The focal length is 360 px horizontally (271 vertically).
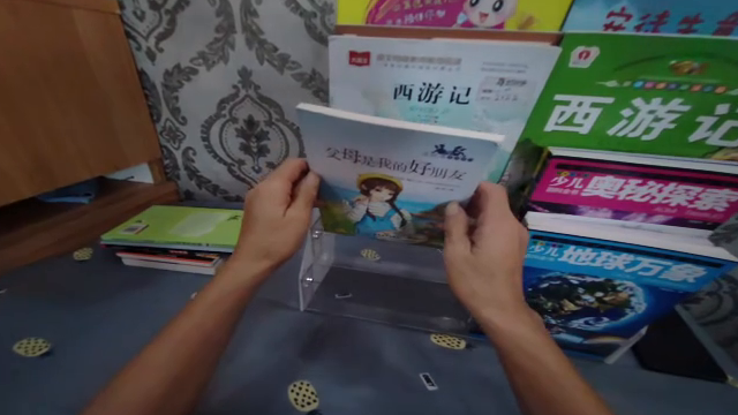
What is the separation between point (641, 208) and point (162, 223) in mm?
599

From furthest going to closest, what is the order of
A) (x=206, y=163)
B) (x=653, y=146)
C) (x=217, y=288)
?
(x=206, y=163) → (x=653, y=146) → (x=217, y=288)

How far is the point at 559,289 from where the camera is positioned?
0.342m

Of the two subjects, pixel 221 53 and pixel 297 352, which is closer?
pixel 297 352

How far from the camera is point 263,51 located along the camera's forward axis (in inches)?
24.55

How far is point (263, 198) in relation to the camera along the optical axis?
29.1 centimetres

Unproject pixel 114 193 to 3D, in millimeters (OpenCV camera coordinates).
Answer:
(-515, -37, 717)

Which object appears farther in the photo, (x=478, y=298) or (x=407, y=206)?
(x=407, y=206)

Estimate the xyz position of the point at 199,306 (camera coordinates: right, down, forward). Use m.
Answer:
(-0.126, 0.096, 0.251)

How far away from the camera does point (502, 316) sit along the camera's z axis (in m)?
0.238

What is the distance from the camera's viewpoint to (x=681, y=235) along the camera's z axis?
0.314 meters

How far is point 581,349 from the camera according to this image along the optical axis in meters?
0.393

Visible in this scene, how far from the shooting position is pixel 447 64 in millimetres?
304

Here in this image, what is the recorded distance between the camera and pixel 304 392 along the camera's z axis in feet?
1.031

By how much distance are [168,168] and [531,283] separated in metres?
0.766

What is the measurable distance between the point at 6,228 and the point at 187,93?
423 millimetres

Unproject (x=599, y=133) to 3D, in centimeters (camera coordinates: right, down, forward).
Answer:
(18.7, -7.8, 32.3)

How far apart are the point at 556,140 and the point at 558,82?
0.194ft

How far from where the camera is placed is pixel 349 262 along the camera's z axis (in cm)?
54.3

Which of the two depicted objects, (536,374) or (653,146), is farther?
(653,146)

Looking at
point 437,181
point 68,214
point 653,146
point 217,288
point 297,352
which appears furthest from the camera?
point 68,214

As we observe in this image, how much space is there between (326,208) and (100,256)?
40.8 cm

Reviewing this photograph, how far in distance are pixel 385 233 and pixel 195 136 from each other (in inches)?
21.12
